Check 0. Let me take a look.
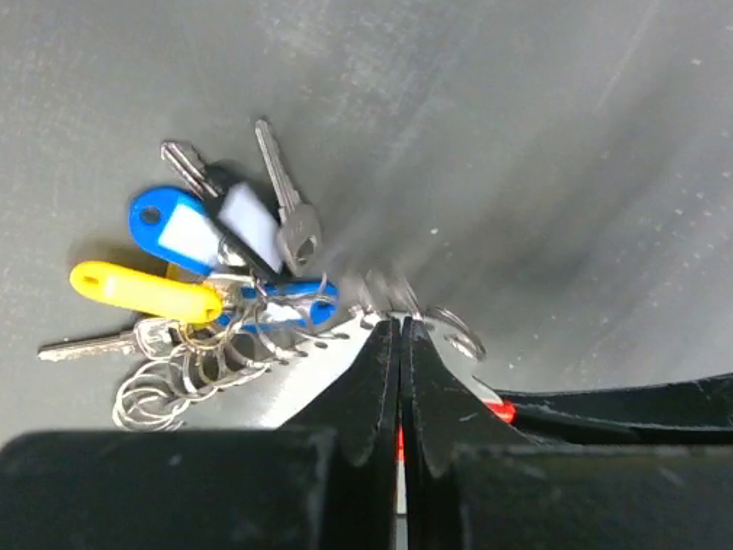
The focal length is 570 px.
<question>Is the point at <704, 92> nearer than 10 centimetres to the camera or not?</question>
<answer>no</answer>
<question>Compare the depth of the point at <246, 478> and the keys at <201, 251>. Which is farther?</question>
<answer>the keys at <201, 251></answer>
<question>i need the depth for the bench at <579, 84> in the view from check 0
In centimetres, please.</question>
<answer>20.3 centimetres</answer>
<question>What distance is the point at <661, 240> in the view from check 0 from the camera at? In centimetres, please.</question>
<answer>27.3 centimetres</answer>
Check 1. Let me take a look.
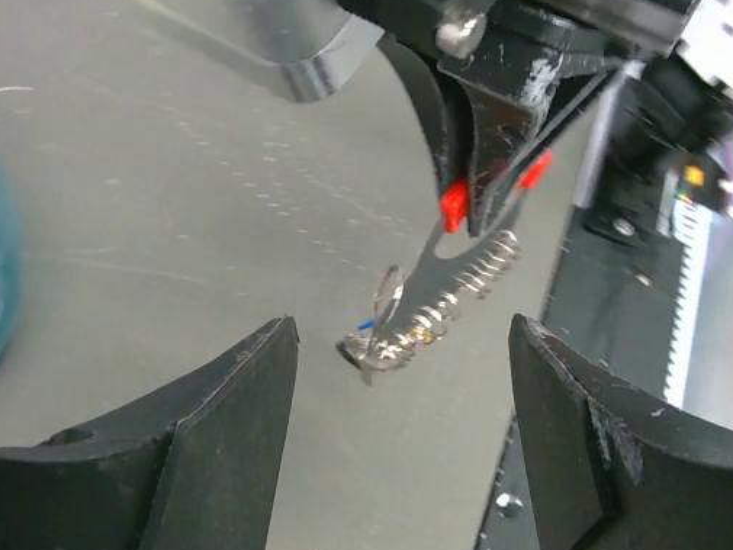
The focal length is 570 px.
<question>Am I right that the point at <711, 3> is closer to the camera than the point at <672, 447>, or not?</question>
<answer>no</answer>
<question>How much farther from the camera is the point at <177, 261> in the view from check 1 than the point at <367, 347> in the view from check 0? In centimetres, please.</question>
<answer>33.9 centimetres</answer>
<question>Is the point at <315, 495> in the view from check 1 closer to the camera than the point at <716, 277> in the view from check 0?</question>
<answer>no</answer>
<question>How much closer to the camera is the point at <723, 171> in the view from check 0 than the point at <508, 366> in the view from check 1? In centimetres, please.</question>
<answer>20.1 centimetres</answer>
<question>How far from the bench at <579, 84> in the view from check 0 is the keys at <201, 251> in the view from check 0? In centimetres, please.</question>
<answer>14.9 centimetres</answer>
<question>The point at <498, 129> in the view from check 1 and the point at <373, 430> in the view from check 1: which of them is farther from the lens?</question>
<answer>the point at <373, 430> in the view from check 1</answer>
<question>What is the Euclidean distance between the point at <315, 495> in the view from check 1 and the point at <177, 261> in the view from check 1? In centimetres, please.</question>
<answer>20.9 centimetres</answer>
